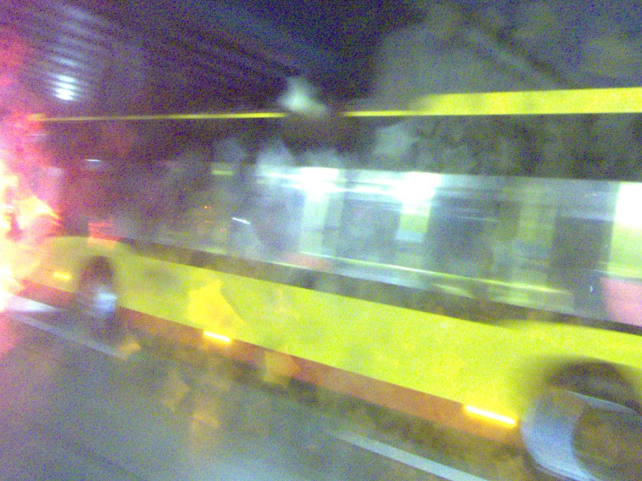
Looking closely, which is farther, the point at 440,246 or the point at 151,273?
the point at 440,246

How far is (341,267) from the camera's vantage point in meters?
5.06

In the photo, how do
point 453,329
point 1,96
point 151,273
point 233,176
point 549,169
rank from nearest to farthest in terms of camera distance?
point 549,169
point 453,329
point 151,273
point 233,176
point 1,96

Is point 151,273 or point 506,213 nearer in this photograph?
point 506,213

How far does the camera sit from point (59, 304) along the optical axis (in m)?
7.52

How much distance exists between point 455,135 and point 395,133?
60 cm

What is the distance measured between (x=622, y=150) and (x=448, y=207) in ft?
10.6

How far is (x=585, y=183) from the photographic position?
3.96m

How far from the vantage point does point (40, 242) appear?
795 cm

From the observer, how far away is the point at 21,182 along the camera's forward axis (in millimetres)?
8381

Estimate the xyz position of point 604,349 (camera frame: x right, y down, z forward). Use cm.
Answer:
(199, 74, 369)

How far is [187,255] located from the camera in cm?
618

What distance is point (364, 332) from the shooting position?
4.80 m

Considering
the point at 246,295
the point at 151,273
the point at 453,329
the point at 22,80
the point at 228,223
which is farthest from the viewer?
the point at 22,80

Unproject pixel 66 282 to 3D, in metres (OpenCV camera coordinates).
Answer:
(-3.40, 0.55, 7.46)

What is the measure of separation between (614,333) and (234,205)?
19.8ft

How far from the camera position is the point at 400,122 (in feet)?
15.7

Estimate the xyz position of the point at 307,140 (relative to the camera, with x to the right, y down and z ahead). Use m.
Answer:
(-0.12, -0.92, 5.21)

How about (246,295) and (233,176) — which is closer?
(246,295)

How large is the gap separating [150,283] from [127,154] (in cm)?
168

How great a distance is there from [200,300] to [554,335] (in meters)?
3.72

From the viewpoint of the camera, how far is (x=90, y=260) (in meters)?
7.22

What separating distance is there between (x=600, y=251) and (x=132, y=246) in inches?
208
